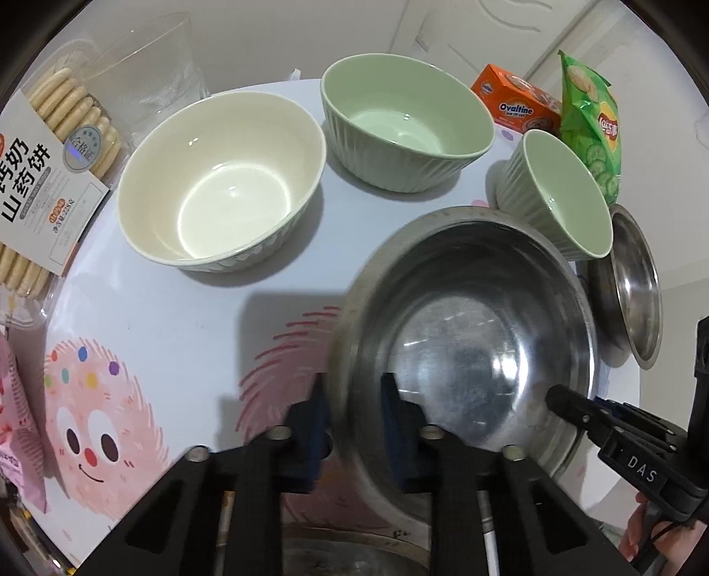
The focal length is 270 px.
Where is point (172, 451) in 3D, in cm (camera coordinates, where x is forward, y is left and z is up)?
(13.0, 11.9, -9.0)

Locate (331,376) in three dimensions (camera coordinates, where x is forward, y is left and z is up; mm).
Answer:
(109, 10, -27)

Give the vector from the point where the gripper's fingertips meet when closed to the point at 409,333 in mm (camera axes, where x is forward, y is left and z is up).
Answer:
(29, -32, 22)

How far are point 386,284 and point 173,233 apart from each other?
0.14m

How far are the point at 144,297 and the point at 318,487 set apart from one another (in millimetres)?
166

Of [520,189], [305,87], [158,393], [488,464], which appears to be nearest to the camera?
[488,464]

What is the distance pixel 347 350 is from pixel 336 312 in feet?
0.18

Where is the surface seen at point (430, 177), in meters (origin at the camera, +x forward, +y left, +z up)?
(0.152, -0.047, 0.084)

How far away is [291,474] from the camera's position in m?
0.07

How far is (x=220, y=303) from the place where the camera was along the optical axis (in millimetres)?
151

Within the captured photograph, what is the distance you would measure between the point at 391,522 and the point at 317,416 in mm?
66

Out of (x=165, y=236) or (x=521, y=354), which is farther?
(x=521, y=354)

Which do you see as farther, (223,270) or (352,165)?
(352,165)

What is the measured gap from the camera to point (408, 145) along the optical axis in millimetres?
191

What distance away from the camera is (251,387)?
0.15 metres

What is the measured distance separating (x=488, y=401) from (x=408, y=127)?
22.5cm

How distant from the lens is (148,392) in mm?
133

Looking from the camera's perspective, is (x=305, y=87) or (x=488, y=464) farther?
(x=305, y=87)

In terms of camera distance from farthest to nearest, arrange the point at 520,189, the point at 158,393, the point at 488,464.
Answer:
the point at 520,189
the point at 158,393
the point at 488,464

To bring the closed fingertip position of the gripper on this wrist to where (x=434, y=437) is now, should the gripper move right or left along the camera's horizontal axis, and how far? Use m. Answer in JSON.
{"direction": "right", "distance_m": 0.024}

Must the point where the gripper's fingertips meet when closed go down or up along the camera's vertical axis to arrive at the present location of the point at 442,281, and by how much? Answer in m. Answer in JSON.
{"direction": "up", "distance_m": 0.053}

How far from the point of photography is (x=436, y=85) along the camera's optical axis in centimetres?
15.1

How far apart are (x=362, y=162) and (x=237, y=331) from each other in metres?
0.13

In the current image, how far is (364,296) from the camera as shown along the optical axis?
116 millimetres

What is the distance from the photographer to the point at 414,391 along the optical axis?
0.16 metres

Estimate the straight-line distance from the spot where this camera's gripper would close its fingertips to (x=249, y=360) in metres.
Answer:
0.07

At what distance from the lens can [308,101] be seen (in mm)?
185
